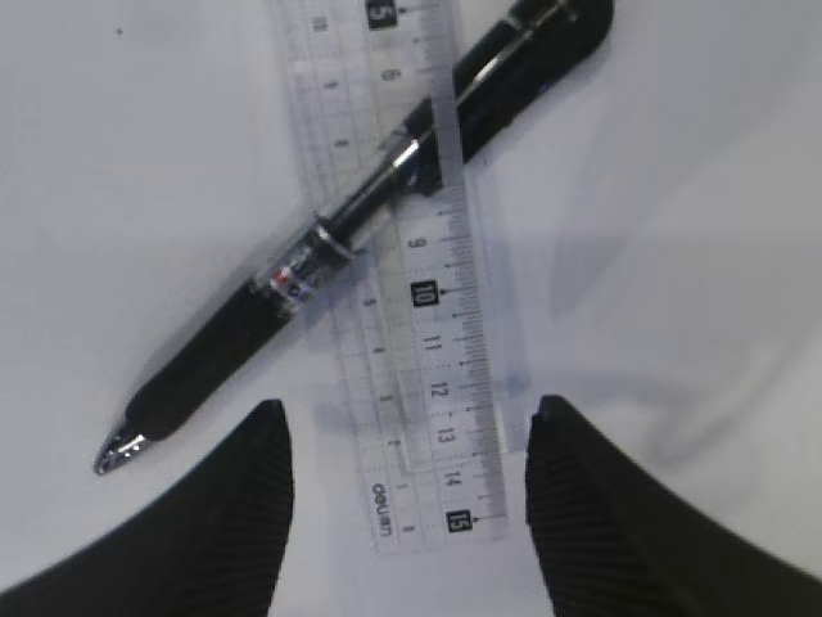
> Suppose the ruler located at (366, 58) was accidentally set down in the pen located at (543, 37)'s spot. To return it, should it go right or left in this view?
Left.
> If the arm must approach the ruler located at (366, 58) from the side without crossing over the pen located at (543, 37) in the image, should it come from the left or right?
Left.
